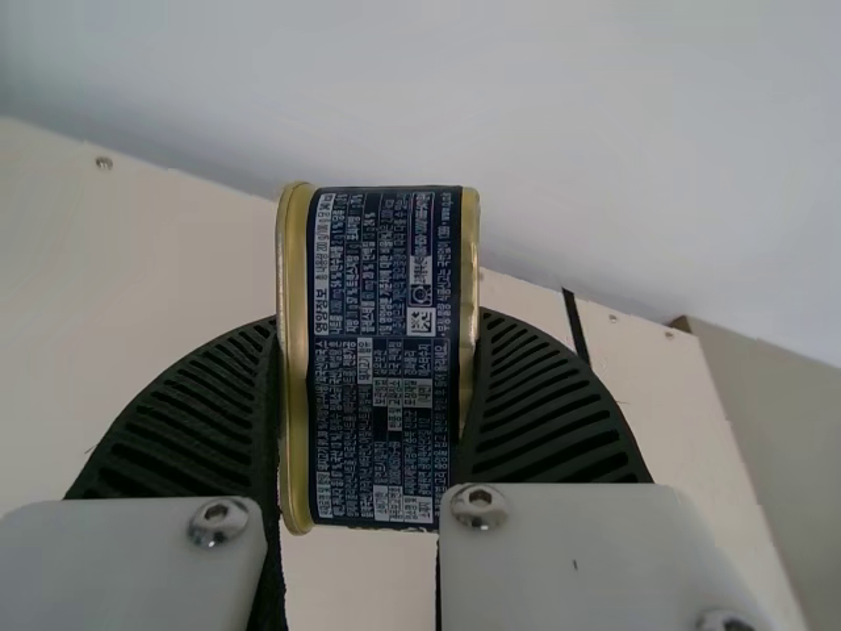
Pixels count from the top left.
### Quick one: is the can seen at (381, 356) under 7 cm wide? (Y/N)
Y

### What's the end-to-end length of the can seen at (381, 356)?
7.8 cm

